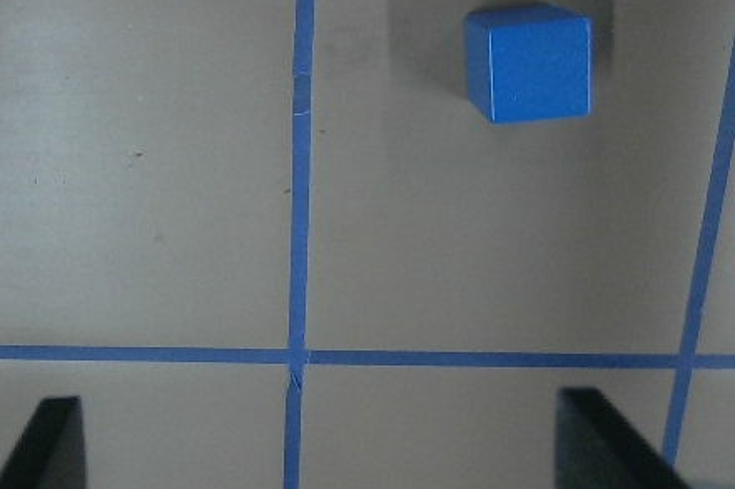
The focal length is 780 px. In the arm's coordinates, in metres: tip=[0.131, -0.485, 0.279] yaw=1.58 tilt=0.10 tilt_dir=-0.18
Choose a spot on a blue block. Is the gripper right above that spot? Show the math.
Blue block: at (527, 54)
Spot straight below the gripper: (291, 130)
Error right in the image ≈ 0.113 m
Error up in the image ≈ 0.047 m
Image right, in the arm's axes = (cos(yaw), sin(yaw)) = (cos(1.58), sin(1.58)) = (-0.009, 1.000)
Image up, in the arm's axes = (-sin(yaw), cos(yaw)) = (-1.000, -0.009)
Move = error right × image right + error up × image up = 0.113 × (-0.009, 1.000) + 0.047 × (-1.000, -0.009) = (-0.048, 0.113) m
Goal = tip + move = (0.131, -0.485) + (-0.048, 0.113) = (0.083, -0.372) m
Distance to move = √((-0.048)² + 0.113²) = 0.123 m
Lined up (within 0.02 m)? 0.123 ≥ 0.02, so no
